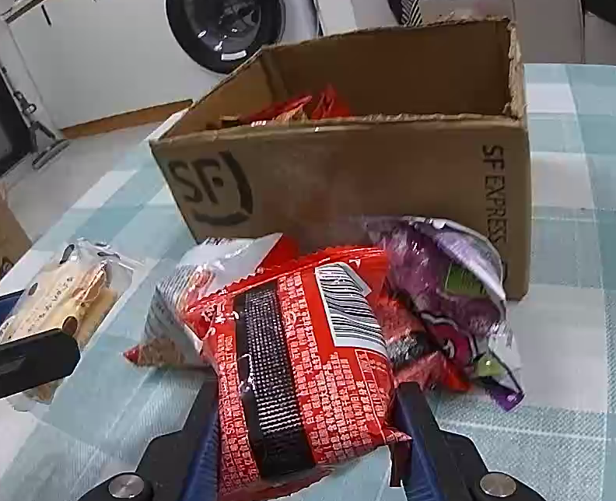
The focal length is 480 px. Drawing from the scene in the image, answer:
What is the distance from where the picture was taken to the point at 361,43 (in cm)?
35.5

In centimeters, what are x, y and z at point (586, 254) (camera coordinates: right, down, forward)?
(17.4, 0.1, 26.2)

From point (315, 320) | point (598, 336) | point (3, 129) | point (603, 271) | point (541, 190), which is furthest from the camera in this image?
point (3, 129)

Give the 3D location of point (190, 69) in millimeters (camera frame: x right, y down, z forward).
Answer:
(-559, -874, 2133)

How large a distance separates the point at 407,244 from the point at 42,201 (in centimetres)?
239.1

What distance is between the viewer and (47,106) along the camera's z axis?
8.704 feet

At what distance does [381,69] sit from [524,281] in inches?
8.30

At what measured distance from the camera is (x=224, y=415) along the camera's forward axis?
0.110 metres

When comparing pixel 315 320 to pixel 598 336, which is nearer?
pixel 315 320

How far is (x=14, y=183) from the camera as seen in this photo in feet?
8.302

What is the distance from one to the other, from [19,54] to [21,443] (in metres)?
2.974

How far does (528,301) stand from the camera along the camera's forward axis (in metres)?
0.248

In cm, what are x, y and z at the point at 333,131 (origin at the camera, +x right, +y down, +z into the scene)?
(1.2, -5.7, 22.6)

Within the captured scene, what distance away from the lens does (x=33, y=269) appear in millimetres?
446

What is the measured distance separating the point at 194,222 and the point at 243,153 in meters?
0.081

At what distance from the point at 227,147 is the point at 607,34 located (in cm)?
140.9

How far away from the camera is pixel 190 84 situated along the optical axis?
2.198 meters

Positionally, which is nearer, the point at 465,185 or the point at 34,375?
the point at 34,375

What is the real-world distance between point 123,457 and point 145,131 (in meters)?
2.414

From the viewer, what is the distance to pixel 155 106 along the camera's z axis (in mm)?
2366

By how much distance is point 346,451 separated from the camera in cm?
10.2

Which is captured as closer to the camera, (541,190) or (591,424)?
(591,424)

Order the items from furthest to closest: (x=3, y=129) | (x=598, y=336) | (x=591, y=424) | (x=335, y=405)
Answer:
(x=3, y=129), (x=598, y=336), (x=591, y=424), (x=335, y=405)
